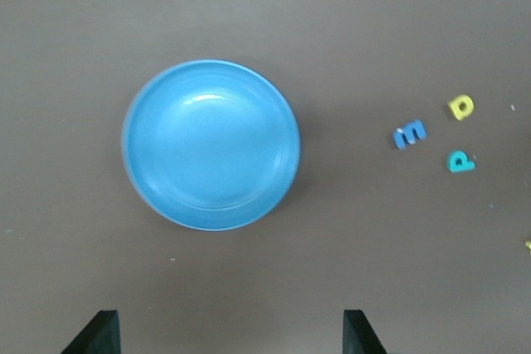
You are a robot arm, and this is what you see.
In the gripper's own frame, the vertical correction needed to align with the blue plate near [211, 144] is 0.074 meters up.
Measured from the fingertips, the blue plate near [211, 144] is 0.302 meters away.
